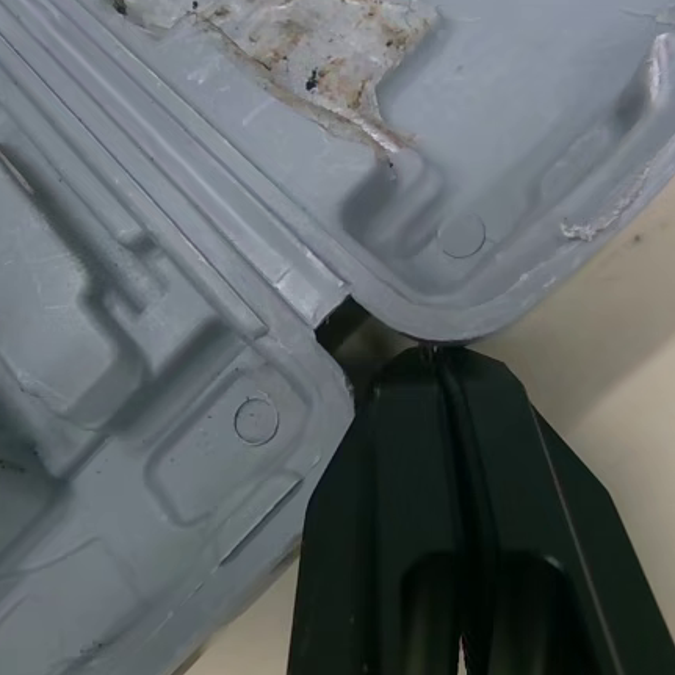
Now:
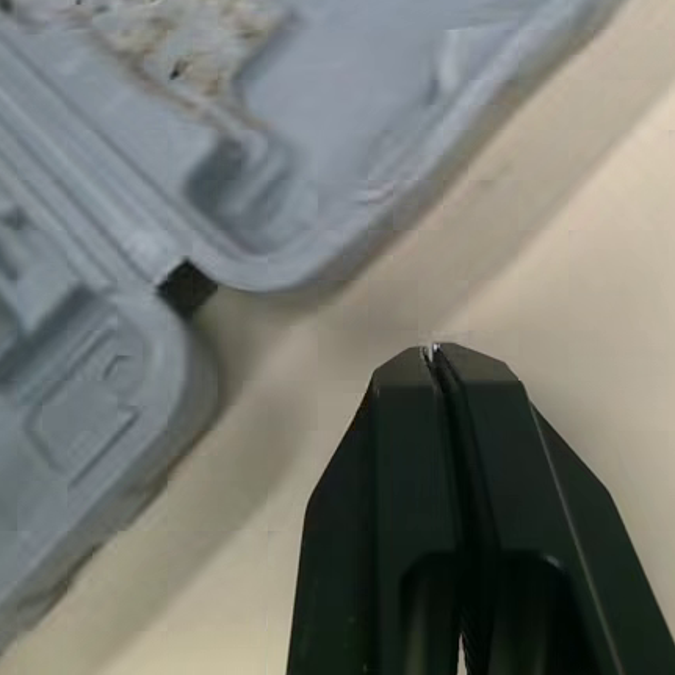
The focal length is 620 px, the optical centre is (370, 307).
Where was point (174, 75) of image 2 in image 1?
[310, 85]
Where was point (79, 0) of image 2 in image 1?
[195, 3]
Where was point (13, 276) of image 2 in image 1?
[137, 308]
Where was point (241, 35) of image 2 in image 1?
[385, 40]
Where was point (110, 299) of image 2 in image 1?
[260, 342]
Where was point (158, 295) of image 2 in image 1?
[316, 339]
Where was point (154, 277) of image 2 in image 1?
[313, 320]
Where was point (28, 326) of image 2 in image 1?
[155, 365]
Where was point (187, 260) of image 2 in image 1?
[349, 300]
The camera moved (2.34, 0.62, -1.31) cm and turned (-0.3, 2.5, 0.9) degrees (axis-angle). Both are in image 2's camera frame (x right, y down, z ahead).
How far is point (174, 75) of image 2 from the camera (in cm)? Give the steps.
In image 1: (310, 85)
Lens distortion: small
With the camera's turn undone = (310, 85) rotated by (0.3, -2.5, -0.9) degrees = (279, 81)
Shift in x = 279 - 174 = 105 px
Pixels from centre = 279 - 370 = -91 px
Depth = (focal length · move right - pixels from centre · move ahead) / shift = (620 · 2.34 - (-91) · (-1.31)) / 105 = (1450.8 - 119.21) / 105 = 1331.59 / 105 = 12.7 cm
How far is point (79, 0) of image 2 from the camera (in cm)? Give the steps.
In image 1: (195, 3)
Lens distortion: small
With the camera's turn undone = (195, 3) rotated by (0.3, -2.5, -0.9) degrees = (160, -2)
Shift in x = 160 - 79 = 81 px
Pixels from centre = 160 - 370 = -210 px
Depth = (focal length · move right - pixels from centre · move ahead) / shift = (620 · 2.34 - (-210) · (-1.31)) / 81 = (1450.8 - 275.1) / 81 = 1175.7 / 81 = 14.5 cm
